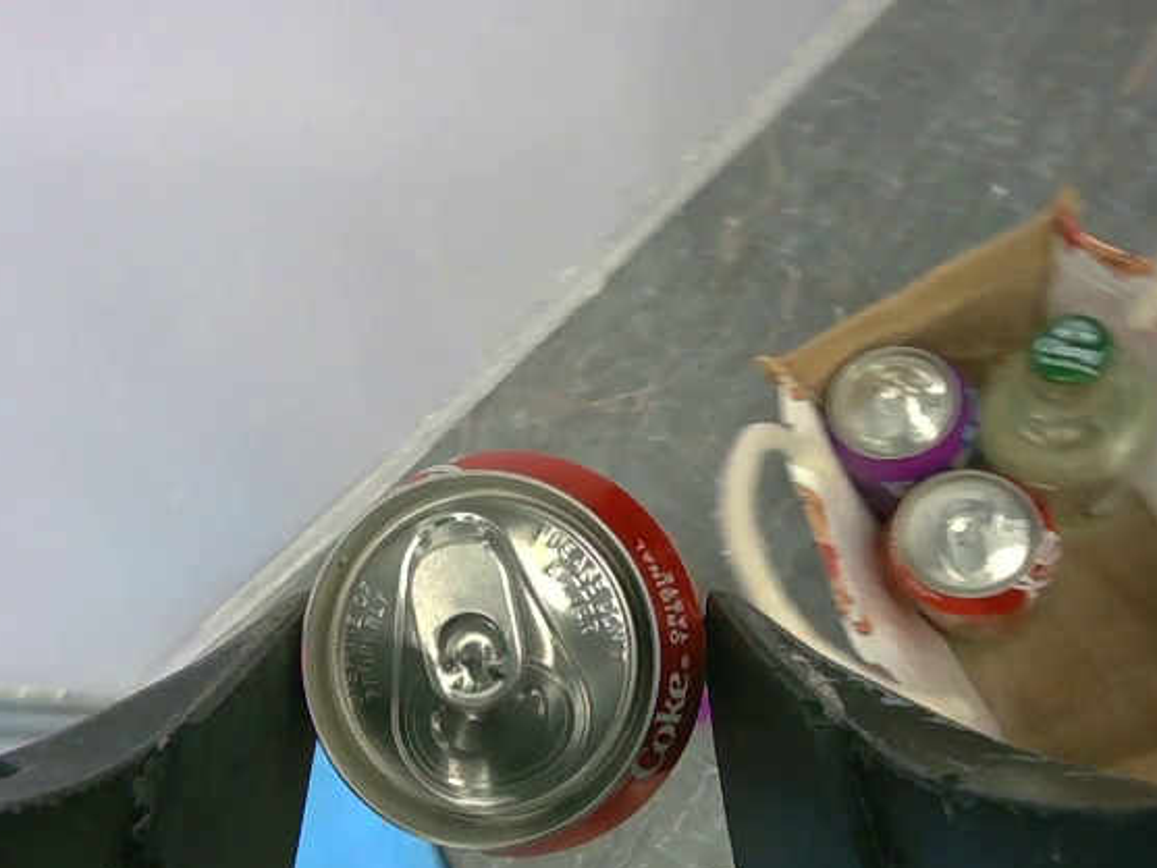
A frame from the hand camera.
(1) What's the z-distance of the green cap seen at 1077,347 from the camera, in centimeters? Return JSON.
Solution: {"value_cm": 28.3}
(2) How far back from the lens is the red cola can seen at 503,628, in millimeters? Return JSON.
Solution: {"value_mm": 118}
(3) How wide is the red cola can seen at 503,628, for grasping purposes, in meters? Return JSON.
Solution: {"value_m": 0.059}
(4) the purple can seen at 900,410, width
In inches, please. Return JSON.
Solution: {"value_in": 2.4}
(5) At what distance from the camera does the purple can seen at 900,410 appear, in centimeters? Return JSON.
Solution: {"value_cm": 36.2}
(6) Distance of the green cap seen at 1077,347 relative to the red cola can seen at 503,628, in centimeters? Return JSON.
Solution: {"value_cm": 26.7}
